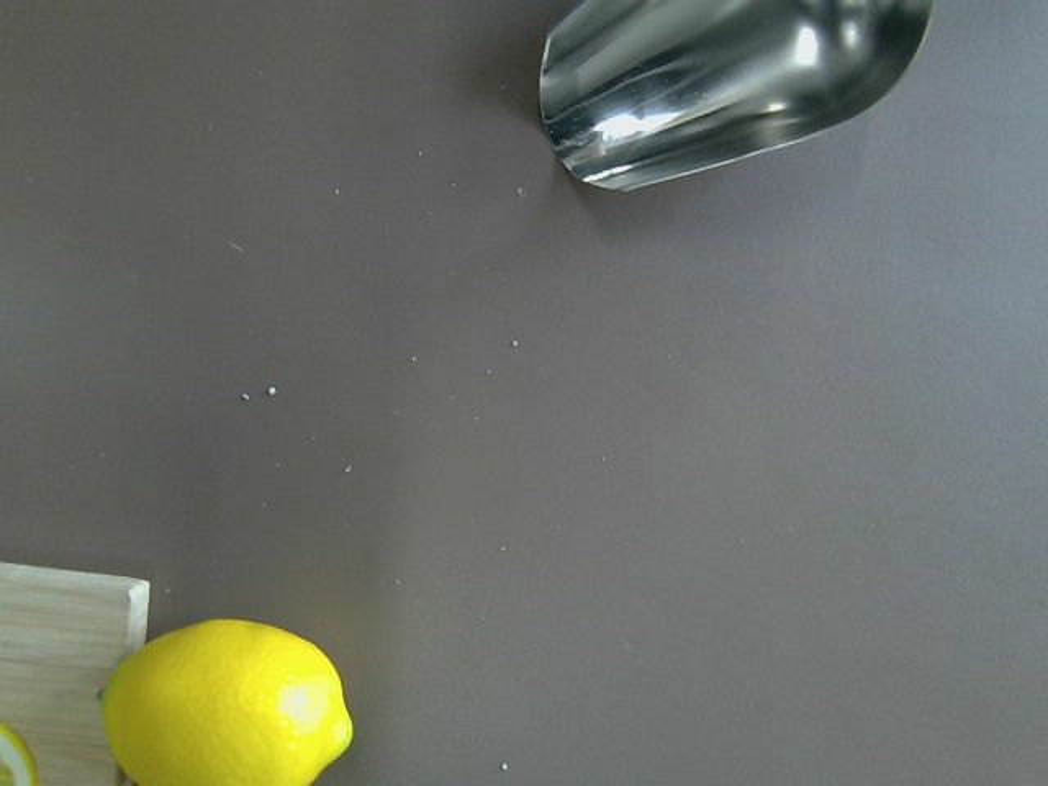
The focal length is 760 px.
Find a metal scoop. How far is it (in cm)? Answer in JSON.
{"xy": [721, 74], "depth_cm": 30.2}
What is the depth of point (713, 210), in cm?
32.6
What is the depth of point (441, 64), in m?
0.32
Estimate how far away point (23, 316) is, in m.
0.31
